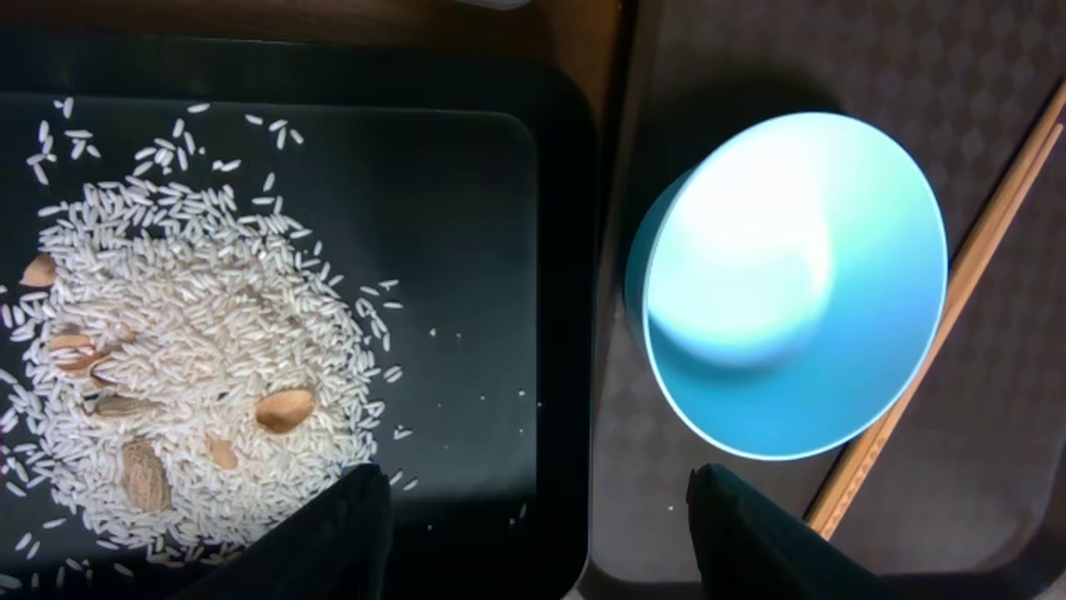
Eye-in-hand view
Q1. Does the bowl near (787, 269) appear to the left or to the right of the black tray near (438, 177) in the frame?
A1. Right

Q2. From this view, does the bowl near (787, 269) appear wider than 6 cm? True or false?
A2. True

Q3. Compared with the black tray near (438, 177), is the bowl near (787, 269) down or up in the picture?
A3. Down

